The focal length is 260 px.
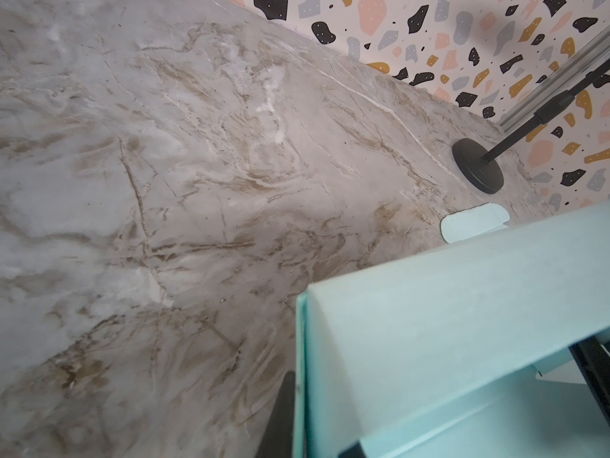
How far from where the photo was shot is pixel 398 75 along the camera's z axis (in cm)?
57.1

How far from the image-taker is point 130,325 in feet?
0.55

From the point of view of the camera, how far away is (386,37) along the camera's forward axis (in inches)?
19.92

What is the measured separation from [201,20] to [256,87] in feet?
0.38

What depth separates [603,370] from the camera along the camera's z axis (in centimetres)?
11.6

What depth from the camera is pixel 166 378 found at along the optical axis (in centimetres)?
16.1

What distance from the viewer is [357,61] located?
490mm

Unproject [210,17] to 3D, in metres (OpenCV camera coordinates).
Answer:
(-0.126, -0.262, 0.357)

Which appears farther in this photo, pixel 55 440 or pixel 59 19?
pixel 59 19

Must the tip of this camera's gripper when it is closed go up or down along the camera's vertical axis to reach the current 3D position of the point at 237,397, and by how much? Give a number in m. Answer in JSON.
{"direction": "down", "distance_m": 0.052}

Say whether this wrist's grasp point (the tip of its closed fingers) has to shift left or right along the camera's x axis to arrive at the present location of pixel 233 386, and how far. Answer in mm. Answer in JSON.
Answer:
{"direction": "left", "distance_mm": 50}

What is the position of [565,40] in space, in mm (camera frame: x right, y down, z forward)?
(555, -374, 557)

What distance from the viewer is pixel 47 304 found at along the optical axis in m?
0.15

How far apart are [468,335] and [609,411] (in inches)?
4.79

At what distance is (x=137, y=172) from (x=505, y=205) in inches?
22.56

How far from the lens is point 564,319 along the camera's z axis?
65 mm

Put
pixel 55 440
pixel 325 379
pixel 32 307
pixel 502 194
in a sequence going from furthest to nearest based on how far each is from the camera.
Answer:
pixel 502 194, pixel 32 307, pixel 55 440, pixel 325 379

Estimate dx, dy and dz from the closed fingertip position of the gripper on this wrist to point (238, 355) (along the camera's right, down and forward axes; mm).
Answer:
(-49, 31, 91)

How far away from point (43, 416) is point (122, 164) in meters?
0.16

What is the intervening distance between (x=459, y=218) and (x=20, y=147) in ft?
1.57

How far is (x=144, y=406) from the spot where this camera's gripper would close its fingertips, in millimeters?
121

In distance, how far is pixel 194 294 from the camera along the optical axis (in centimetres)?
19.0

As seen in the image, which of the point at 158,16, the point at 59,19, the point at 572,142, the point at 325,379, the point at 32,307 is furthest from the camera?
the point at 572,142

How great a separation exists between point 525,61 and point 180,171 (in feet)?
2.50

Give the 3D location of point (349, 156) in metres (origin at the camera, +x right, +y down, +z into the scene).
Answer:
(0.059, -0.089, 0.345)

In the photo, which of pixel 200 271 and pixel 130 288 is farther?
pixel 200 271

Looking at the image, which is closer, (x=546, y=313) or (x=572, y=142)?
(x=546, y=313)
